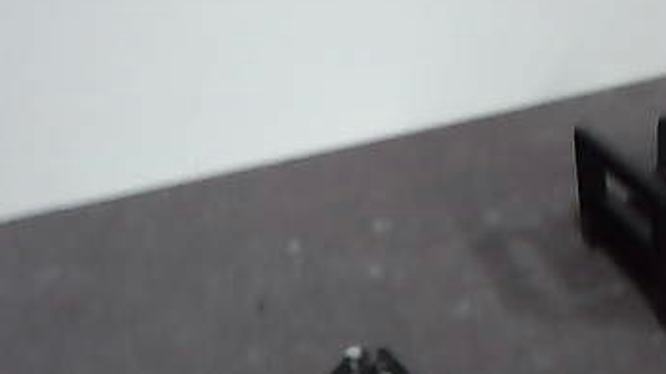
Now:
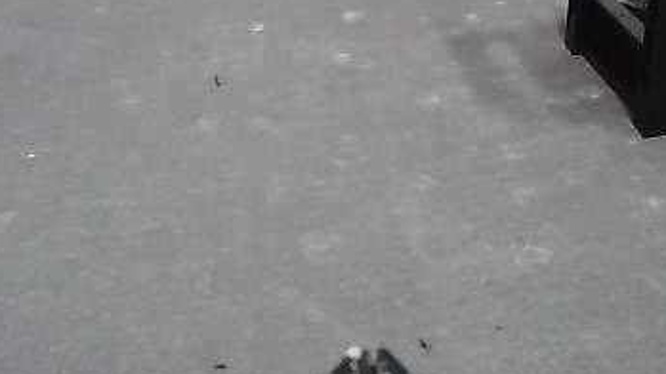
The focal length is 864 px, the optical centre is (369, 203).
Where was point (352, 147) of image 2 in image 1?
hidden
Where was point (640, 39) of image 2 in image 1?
[648, 239]
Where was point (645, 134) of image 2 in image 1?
out of view
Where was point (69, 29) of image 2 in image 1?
[122, 265]
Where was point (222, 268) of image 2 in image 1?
out of view
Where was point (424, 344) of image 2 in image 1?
out of view
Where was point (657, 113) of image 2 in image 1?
out of view
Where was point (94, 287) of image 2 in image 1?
out of view
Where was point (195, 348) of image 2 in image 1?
out of view
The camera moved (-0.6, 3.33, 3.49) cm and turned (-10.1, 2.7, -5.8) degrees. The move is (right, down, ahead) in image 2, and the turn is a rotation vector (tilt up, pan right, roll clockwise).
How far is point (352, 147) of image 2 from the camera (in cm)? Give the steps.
Same point in image 1: hidden, so can't triangulate
Estimated depth ≈ 43.8 cm
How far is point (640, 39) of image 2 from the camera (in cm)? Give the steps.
Same point in image 1: (648, 239)
Lens distortion: small
Without the rotation = (648, 239) rotated by (10.1, -2.7, 5.8) degrees = (608, 113)
Shift in y = 113 - 39 = 74 px
Pixels from centre = 113 - 203 = -90 px
Depth = (focal length × move down - pixels from centre × move ahead) / shift = (864 × 3.33 - (-90) × 3.49) / 74 = (2877.12 - (-314.1)) / 74 = 3191.22 / 74 = 43.1 cm
